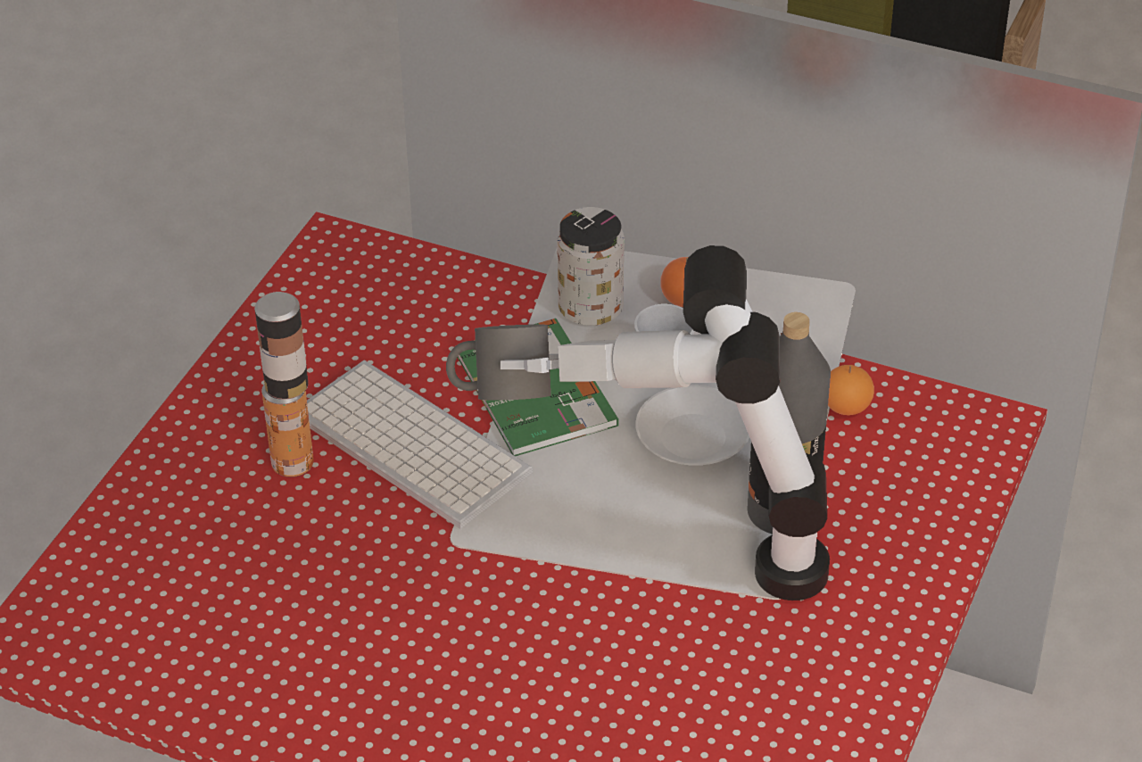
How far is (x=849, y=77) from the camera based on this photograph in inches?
128.49

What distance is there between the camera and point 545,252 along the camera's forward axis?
3709mm

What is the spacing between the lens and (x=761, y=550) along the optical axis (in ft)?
9.399

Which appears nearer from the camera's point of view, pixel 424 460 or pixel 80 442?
pixel 424 460

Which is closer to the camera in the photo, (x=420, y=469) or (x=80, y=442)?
(x=420, y=469)

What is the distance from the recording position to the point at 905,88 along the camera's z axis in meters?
3.239

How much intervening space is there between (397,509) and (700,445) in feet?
1.290

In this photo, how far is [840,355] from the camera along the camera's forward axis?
3170 millimetres

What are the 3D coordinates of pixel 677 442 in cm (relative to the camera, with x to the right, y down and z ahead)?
(13.5, 7.8, 304.7)

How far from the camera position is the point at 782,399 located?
268.8cm

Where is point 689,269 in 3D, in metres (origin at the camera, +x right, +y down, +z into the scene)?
(0.127, -0.120, 2.585)

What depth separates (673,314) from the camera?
3.123 m

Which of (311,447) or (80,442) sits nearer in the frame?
(311,447)

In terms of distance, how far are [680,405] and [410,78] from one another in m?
0.793

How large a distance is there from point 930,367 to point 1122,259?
1313 mm

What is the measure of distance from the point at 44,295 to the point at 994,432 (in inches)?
88.41

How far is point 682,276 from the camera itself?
320.1cm

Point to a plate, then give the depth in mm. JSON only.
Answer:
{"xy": [691, 426], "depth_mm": 3068}
